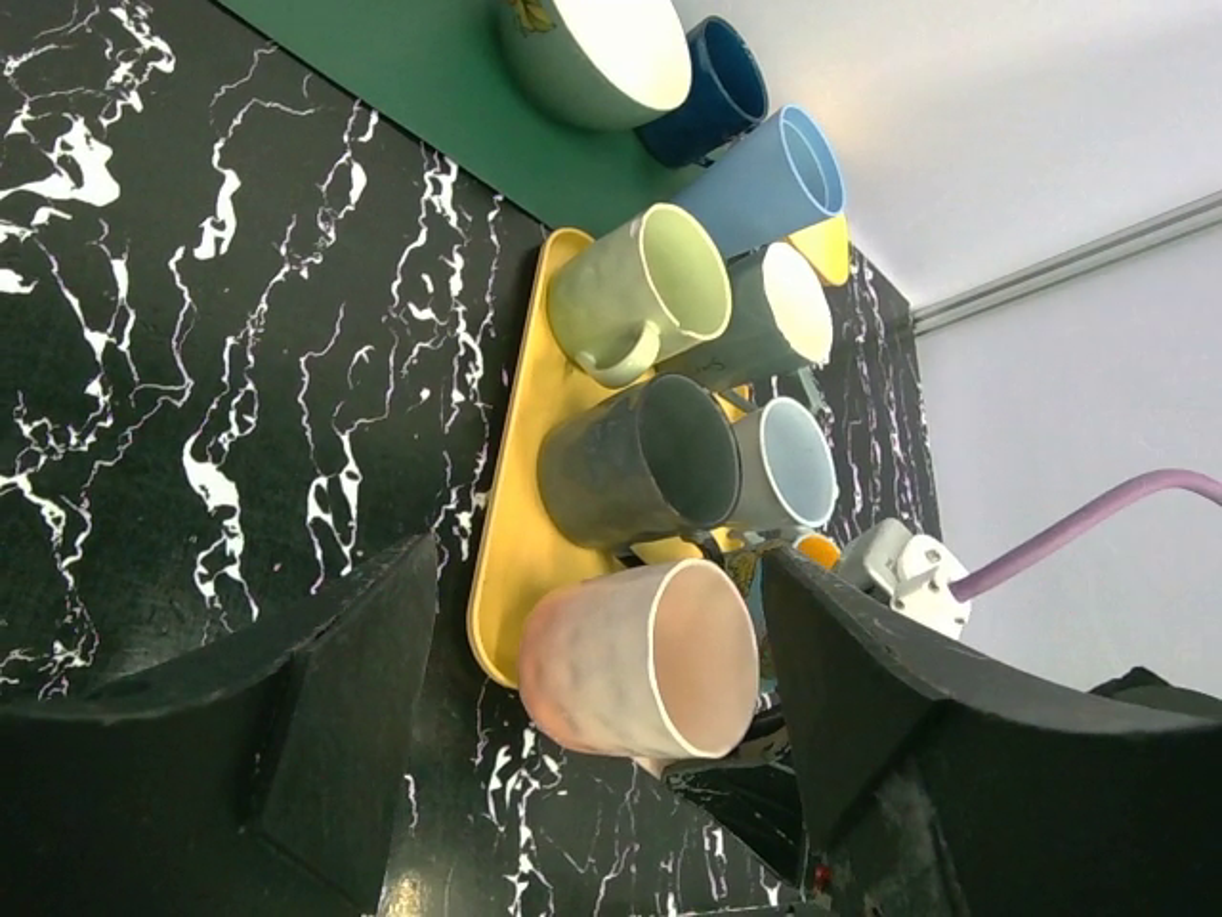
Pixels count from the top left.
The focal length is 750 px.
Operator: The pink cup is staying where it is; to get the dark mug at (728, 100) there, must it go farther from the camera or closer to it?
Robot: closer
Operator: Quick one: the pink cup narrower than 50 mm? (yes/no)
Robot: no
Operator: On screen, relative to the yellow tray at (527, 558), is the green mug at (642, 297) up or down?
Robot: up
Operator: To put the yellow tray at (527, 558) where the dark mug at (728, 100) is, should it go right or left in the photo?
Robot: right
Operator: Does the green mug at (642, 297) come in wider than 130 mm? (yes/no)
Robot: no
